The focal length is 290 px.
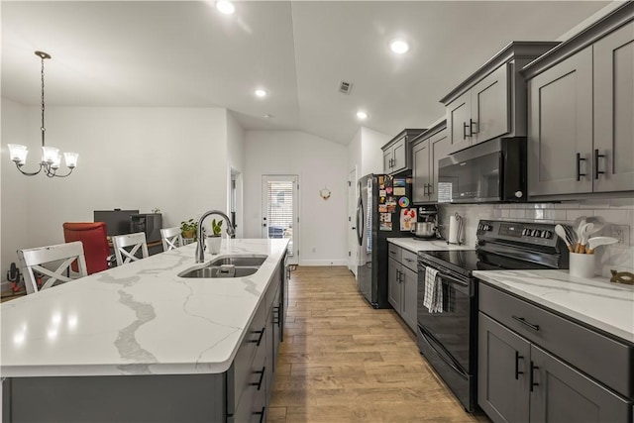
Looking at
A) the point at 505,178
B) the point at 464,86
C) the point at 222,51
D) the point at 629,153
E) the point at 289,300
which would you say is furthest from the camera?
the point at 289,300

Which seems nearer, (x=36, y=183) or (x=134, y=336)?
(x=134, y=336)

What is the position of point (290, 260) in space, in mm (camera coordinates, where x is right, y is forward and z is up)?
(-560, 6254, -1036)

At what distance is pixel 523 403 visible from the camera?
1380mm

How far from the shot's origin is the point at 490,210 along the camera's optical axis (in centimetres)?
262

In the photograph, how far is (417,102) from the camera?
3459mm

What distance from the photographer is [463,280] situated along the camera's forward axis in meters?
1.84

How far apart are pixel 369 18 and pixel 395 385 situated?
2.84m

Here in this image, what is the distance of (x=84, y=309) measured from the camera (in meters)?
1.02

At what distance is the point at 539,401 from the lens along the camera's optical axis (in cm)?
129

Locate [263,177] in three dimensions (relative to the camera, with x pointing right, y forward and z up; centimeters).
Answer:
(-116, 630, 72)

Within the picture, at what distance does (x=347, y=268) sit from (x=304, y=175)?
2162 millimetres

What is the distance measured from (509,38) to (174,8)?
274 centimetres

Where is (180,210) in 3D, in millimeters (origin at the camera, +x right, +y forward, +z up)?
(-2285, 4918, 17)

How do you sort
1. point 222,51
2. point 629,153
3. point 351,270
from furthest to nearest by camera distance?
point 351,270 → point 222,51 → point 629,153

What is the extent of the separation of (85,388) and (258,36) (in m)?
3.18

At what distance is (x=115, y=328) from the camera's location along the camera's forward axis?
85cm

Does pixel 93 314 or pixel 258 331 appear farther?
pixel 258 331

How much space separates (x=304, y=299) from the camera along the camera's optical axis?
4078 millimetres

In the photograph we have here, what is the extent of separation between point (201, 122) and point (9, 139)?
9.54 feet

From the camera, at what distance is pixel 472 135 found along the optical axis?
218 cm

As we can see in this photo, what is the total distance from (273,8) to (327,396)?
3.13 m

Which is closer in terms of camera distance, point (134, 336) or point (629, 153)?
point (134, 336)
